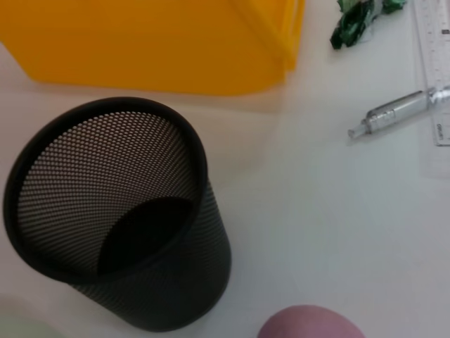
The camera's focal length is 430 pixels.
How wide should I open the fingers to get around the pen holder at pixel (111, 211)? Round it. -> 8 centimetres.
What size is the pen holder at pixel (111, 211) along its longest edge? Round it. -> 12 centimetres.
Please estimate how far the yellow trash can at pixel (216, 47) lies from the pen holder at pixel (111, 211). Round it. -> 12 centimetres.
